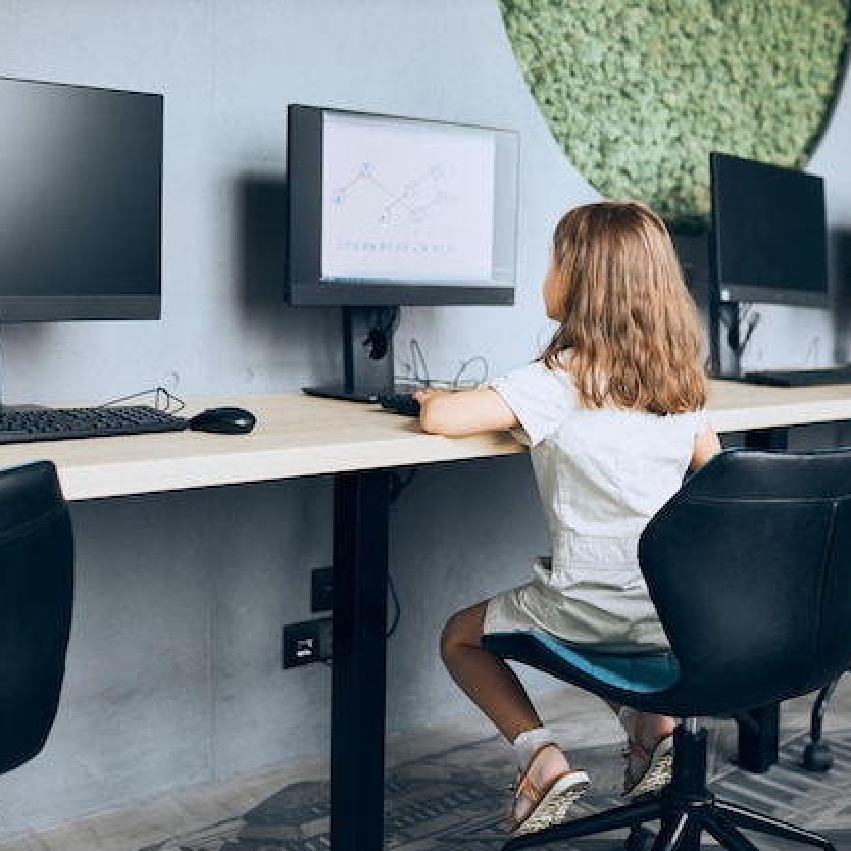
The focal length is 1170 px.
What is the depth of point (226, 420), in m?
1.740
